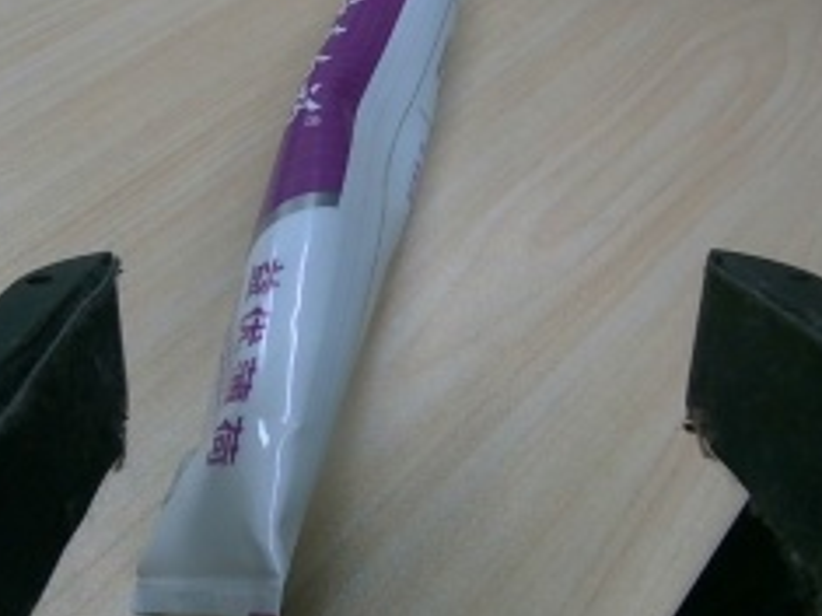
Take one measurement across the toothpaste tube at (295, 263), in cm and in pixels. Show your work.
True size ≈ 2.7 cm
Edges: (251, 249), (378, 290)
Size in pixels = √((378 - 251)² + (290 - 249)²) = 133 px
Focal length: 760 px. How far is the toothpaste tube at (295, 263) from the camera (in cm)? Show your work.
Distance from the camera = focal length × true size / size in pixels = 760 × 2.7 / 133 = 15.4 cm
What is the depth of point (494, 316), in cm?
16.8
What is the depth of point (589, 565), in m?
0.135
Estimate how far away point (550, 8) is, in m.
0.239
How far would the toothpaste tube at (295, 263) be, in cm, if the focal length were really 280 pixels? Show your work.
Distance from the camera = focal length × true size / size in pixels = 280 × 2.7 / 133 = 5.7 cm
